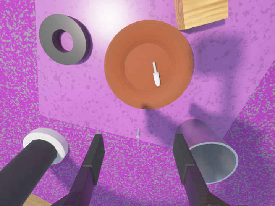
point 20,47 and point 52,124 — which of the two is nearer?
point 20,47

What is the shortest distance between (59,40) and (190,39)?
20.6 centimetres

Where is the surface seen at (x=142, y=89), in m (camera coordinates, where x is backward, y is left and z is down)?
(-0.258, -0.009, -0.025)

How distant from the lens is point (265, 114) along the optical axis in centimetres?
26.9

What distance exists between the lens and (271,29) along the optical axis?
0.692 ft

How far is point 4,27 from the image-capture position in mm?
232

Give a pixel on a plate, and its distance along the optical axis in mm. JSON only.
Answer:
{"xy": [138, 65], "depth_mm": 240}

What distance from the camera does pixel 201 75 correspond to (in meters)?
0.246

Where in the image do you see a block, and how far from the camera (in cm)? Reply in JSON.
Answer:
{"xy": [199, 12], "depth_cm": 16.7}

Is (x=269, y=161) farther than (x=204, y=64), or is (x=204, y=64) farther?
(x=269, y=161)

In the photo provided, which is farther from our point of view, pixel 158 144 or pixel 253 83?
pixel 158 144

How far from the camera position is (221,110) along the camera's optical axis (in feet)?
0.888

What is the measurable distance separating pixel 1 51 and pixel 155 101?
0.907 ft

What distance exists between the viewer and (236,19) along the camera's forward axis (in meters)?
0.209

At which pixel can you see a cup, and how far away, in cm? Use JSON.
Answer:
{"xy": [209, 155], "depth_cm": 26.9}

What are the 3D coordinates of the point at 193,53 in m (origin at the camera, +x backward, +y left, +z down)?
(-0.231, -0.089, -0.078)

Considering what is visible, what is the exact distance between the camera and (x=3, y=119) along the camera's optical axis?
0.310 m

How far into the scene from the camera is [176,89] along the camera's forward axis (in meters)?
0.244

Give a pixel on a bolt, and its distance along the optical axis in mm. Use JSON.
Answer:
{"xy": [138, 133], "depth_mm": 299}

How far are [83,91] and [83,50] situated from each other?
7.7 centimetres

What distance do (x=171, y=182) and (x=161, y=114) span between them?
0.196 meters

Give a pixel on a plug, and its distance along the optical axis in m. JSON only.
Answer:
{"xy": [156, 75], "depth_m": 0.237}
